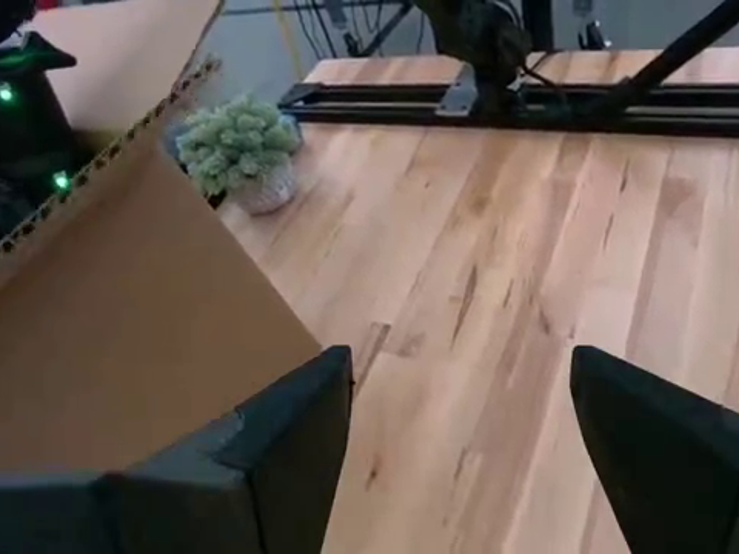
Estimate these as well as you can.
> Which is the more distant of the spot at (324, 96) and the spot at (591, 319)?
the spot at (324, 96)
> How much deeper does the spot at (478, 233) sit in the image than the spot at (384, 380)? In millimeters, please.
77 mm
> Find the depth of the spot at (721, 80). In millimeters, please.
569 mm
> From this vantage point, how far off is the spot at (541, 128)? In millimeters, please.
627 mm
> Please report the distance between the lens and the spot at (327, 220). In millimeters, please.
656 mm
